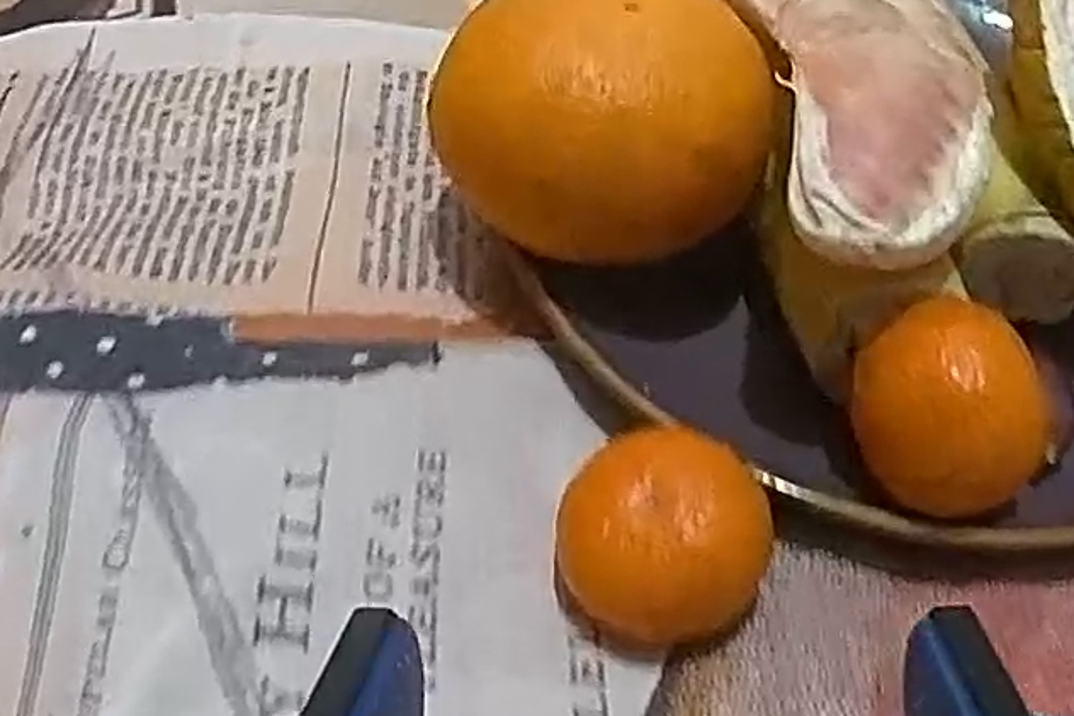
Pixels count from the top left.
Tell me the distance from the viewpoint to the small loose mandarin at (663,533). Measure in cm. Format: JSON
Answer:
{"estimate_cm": 15.3}
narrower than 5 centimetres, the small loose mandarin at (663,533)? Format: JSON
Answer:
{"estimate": true}
